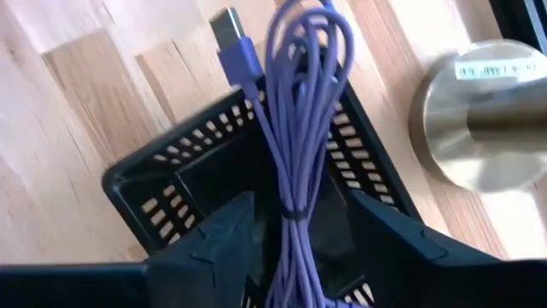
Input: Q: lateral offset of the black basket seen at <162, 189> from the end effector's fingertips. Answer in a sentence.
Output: Compared with the fingertips, the black basket seen at <162, 189> sits off to the side by 2.8in left.
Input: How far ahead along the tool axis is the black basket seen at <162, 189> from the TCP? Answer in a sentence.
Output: Only counting the approach direction, the black basket seen at <162, 189> is forward of the fingertip plane by 1.3in.
